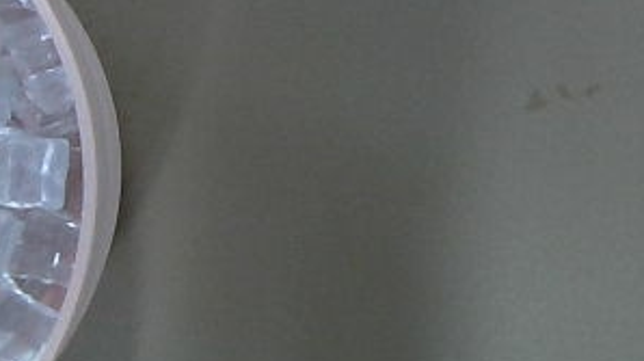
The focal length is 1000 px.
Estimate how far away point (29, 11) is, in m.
0.318
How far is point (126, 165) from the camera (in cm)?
37.1
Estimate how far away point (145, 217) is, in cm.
37.0
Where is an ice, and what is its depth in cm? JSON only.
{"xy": [22, 169], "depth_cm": 31.3}
